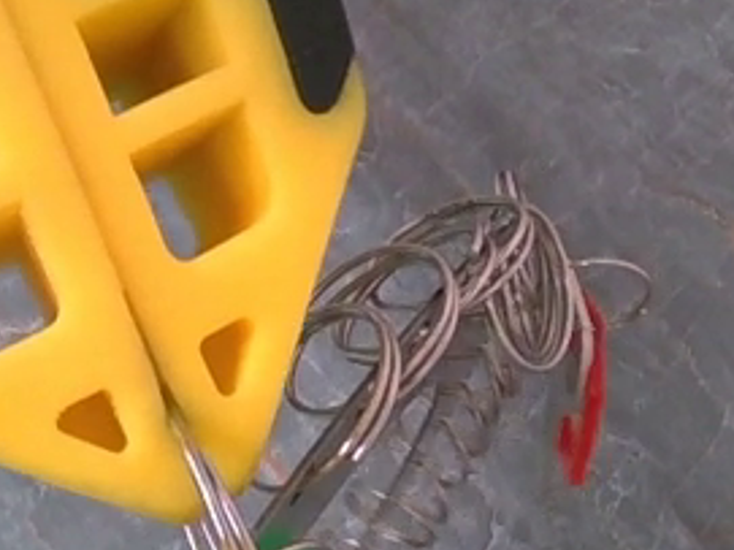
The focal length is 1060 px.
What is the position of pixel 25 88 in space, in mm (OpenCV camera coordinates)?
(-25, -14, 75)

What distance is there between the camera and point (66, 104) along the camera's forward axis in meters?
0.08

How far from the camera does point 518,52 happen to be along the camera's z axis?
0.38 meters

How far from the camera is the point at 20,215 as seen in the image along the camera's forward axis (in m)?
0.08

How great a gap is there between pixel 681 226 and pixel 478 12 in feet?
0.35

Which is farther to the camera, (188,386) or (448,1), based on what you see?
(448,1)

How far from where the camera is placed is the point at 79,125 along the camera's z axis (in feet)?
0.26

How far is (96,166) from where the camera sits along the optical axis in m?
0.08

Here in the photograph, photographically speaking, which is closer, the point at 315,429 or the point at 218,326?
the point at 218,326

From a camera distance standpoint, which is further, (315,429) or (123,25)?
(315,429)

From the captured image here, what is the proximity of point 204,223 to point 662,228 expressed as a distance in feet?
0.90

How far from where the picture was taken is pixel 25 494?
292 millimetres

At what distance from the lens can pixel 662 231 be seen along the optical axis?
349 millimetres

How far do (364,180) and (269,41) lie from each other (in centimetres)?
26.5

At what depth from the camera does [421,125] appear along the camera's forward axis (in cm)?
36.1

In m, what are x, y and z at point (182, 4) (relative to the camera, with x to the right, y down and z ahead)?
(-0.015, -0.022, 0.084)

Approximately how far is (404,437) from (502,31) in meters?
0.16

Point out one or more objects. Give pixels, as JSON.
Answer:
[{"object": "keyring", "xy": [464, 296]}]
